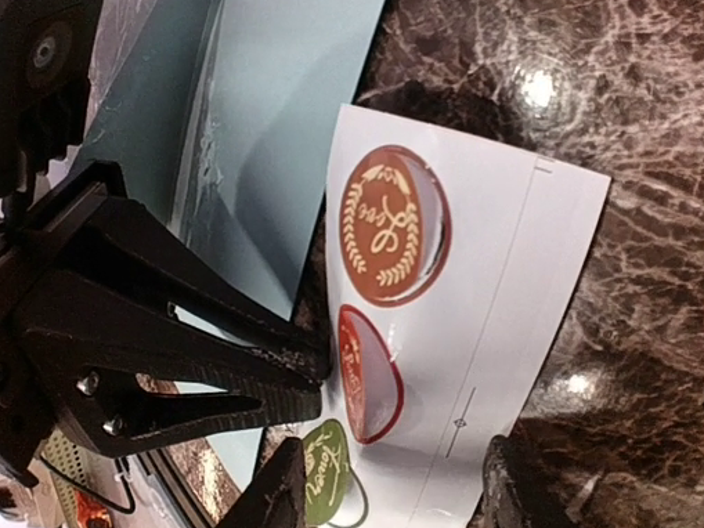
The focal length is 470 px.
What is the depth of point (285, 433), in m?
0.151
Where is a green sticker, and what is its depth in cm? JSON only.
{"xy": [328, 469], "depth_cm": 12.2}
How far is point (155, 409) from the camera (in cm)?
12.1
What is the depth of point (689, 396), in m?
0.067
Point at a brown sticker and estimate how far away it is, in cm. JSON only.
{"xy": [393, 210], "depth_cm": 10.3}
